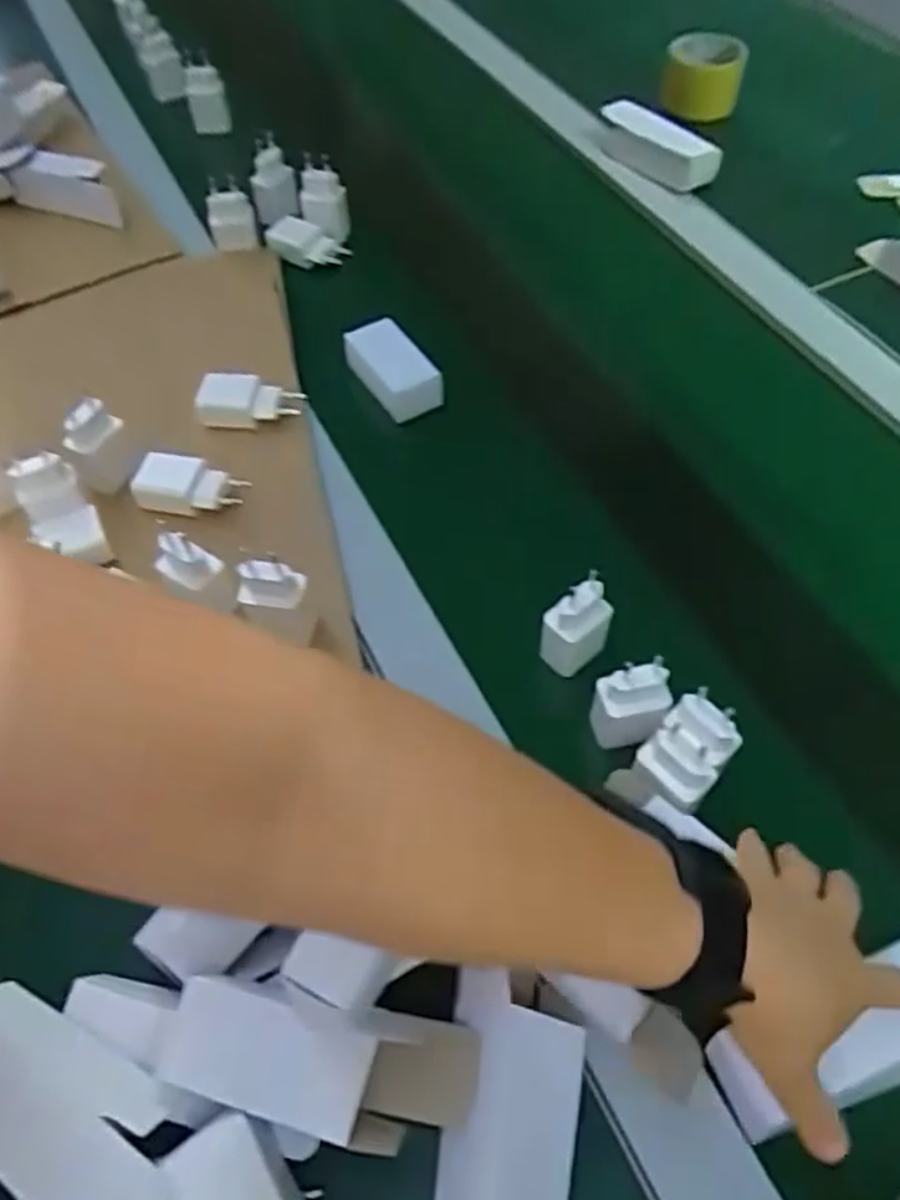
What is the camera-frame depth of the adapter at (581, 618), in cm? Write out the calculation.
Edges: (542, 661), (607, 600)
Physical span across the view ≈ 5.6 cm
Span in the image = √((607 - 542)² + (661 - 600)²) = 89 px
Focal length ≈ 830 px
Distance from the camera = focal length × physical span / span in the image = 830 × 5.6 / 89 = 52.2 cm
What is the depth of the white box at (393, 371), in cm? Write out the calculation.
Edges: (359, 327), (431, 412)
Physical span across the view ≈ 9.3 cm
Span in the image = √((431 - 359)² + (412 - 327)²) = 111 px
Distance from the camera = focal length × physical span / span in the image = 830 × 9.3 / 111 = 69.5 cm
